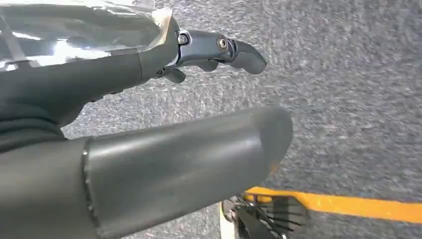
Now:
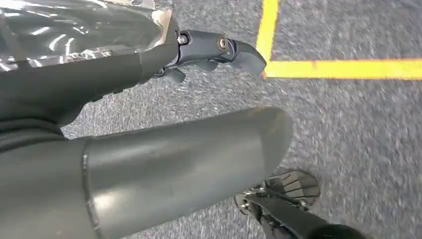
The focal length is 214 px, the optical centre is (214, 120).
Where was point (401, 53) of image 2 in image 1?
out of view
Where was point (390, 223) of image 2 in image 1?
out of view
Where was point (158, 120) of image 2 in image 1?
[162, 108]
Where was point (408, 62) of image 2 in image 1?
out of view
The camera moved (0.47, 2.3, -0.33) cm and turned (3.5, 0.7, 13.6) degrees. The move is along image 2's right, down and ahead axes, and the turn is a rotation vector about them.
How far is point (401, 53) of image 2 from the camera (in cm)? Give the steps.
Same point in image 1: out of view, so can't triangulate
Estimated depth ≈ 22.7 cm
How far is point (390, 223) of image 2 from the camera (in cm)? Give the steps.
Same point in image 1: out of view, so can't triangulate
Estimated depth ≈ 22.8 cm
